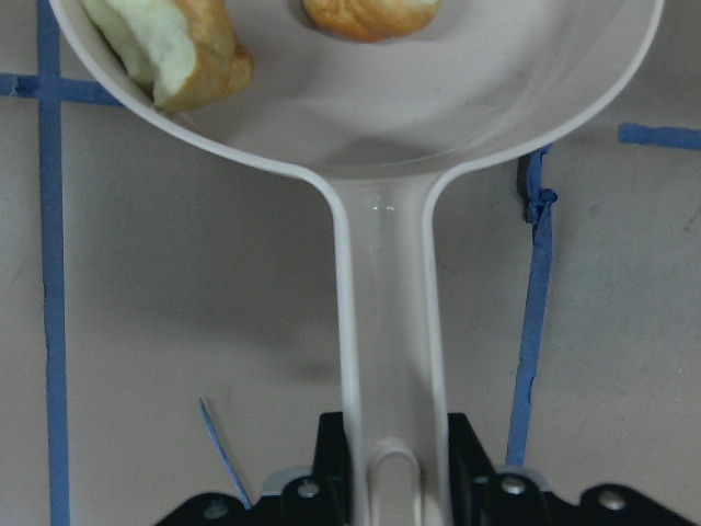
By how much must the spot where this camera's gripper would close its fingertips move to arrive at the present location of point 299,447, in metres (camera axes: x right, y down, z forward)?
(-0.040, 0.037, 0.103)

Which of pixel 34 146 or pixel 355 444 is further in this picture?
pixel 34 146

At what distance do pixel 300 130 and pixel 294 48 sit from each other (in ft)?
0.12

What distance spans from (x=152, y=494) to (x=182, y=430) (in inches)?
1.56

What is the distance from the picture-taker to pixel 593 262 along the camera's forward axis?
0.26 m

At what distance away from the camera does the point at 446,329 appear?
0.845 feet

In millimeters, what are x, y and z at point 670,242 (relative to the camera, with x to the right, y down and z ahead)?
(160, -11, 256)

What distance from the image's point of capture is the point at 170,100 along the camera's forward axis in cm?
19.1

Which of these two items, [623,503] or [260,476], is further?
[260,476]

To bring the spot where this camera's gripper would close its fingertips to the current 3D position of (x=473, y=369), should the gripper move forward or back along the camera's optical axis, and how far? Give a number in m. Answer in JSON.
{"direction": "forward", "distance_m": 0.101}

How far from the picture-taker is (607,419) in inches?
10.61

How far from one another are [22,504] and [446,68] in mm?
303

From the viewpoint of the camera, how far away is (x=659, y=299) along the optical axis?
26.0 centimetres

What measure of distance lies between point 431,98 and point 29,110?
18.4 cm

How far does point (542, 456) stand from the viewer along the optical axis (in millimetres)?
271

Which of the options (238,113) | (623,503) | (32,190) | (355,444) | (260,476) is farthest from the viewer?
(260,476)

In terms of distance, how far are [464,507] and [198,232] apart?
0.567 feet

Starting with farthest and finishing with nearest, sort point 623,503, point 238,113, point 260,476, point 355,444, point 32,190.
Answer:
point 260,476 → point 32,190 → point 238,113 → point 355,444 → point 623,503

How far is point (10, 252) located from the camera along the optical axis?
242 mm

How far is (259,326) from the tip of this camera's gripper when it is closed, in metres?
0.11

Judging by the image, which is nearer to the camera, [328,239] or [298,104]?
[298,104]

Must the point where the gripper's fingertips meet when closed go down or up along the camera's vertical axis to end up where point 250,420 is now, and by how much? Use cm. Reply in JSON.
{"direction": "down", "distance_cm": 2.2}

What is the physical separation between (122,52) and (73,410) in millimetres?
175

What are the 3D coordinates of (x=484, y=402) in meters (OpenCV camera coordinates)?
(0.068, 0.072, 0.265)

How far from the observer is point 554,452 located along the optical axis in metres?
0.27

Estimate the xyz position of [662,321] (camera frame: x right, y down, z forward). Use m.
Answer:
(0.160, 0.029, 0.262)

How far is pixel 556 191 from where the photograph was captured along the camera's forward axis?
0.818 feet
